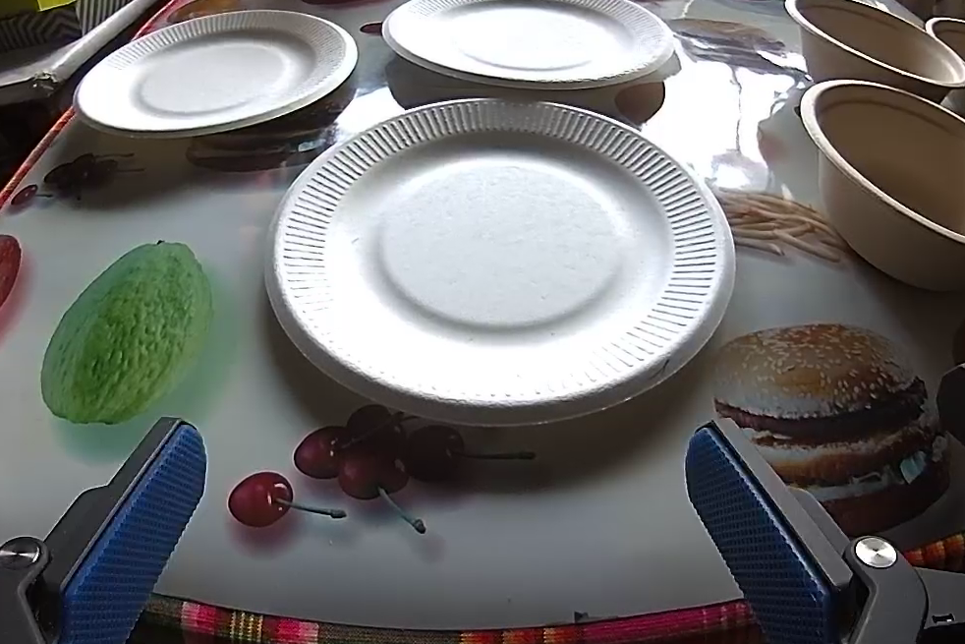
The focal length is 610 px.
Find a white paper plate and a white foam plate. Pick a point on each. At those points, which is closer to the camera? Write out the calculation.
White paper plate: at (474, 263), depth ≈ 22.2 cm
White foam plate: at (495, 31), depth ≈ 36.3 cm
Comparison: 22.2 < 36.3
Closer to the camera: white paper plate
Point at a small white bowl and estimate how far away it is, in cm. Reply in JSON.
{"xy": [922, 192], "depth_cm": 23.3}
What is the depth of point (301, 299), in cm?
20.1
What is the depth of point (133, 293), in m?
0.222
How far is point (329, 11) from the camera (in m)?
0.425
